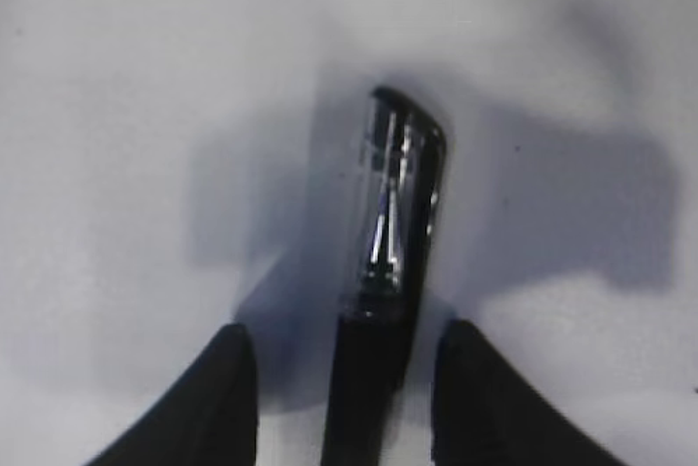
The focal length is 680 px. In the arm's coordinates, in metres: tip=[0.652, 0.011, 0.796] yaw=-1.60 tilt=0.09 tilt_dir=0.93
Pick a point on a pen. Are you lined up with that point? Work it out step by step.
Pen: at (386, 269)
Going straight down, the gripper lands at: (340, 342)
Error right in the picture: about 0.008 m
Error up in the picture: about 0.017 m
Picture right, in the arm's axes = (cos(yaw), sin(yaw)) = (cos(-1.60), sin(-1.60)) = (-0.029, -1.000)
Picture up, in the arm's axes = (-sin(yaw), cos(yaw)) = (1.000, -0.029)
Move = error right * picture right + error up * picture up = 0.008 * (-0.029, -1.000) + 0.017 * (1.000, -0.029) = (0.017, -0.008) m
Goal = tip + move = (0.652, 0.011) + (0.017, -0.008) = (0.669, 0.003) m
Distance to move = sqrt(0.017^2 + (-0.008)^2) = 0.019 m
Lined up (within 0.02 m)? 0.019 < 0.02, so yes
